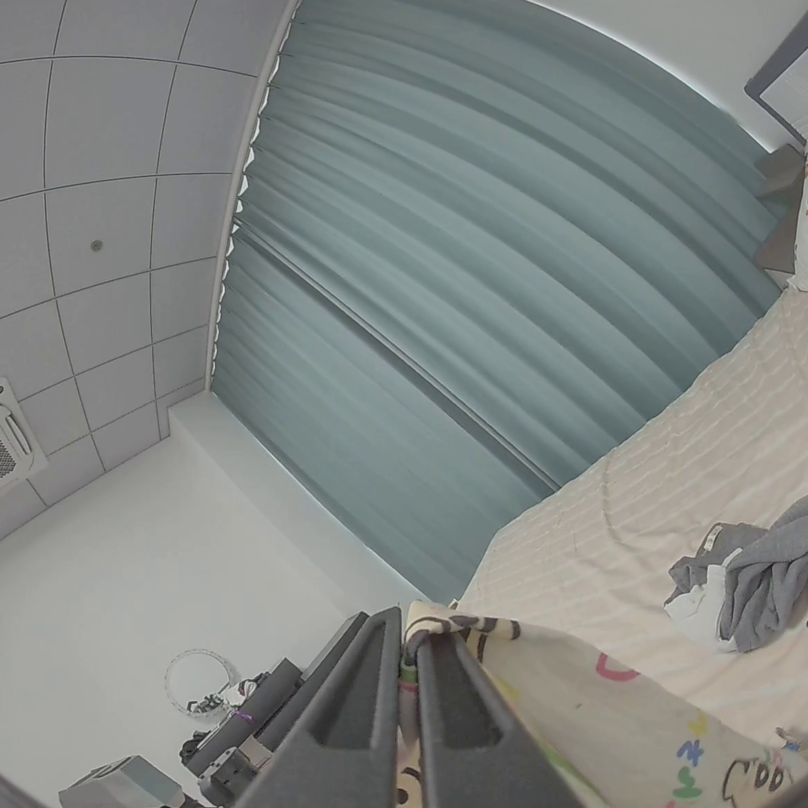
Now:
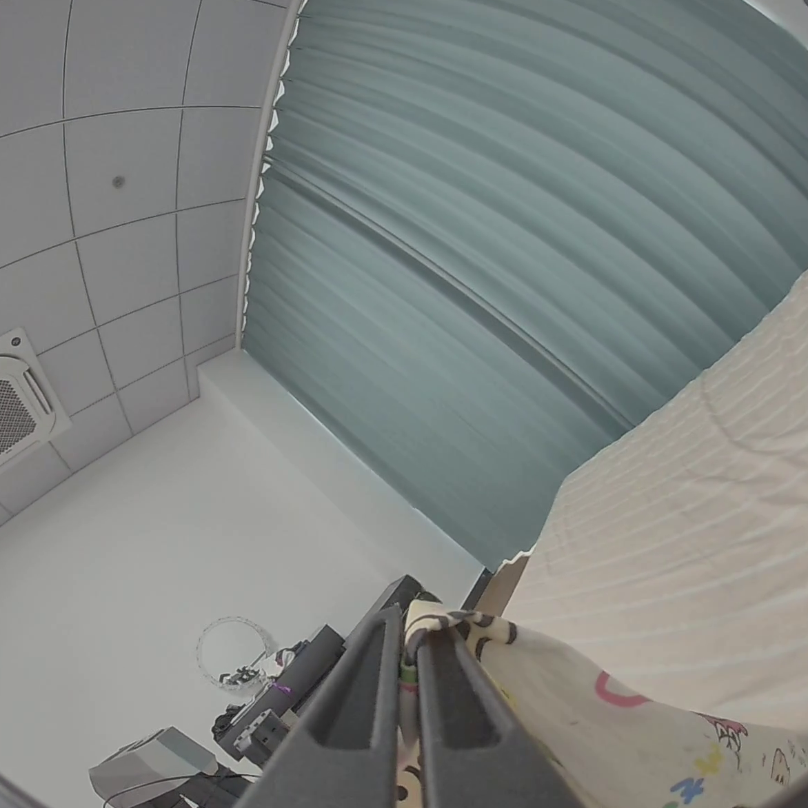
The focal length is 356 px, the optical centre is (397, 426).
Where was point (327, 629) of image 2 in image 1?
[286, 661]
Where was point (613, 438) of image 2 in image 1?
[537, 500]
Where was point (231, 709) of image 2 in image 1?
[198, 735]
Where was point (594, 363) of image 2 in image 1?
[522, 431]
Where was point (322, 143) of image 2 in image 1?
[286, 214]
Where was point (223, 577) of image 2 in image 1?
[189, 610]
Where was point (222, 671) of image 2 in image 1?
[189, 698]
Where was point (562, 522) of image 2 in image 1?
[485, 576]
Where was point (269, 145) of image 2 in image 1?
[238, 207]
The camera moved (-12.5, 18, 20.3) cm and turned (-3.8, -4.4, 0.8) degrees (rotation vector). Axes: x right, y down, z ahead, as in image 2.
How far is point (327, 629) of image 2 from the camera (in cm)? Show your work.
Match in image 1: (286, 661)
Lens distortion: too large to triangulate
Depth by eye ~ 206.8 cm
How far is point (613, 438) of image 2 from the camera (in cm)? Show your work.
Match in image 1: (537, 500)
Lens distortion: too large to triangulate
Depth by eye ~ 153.5 cm
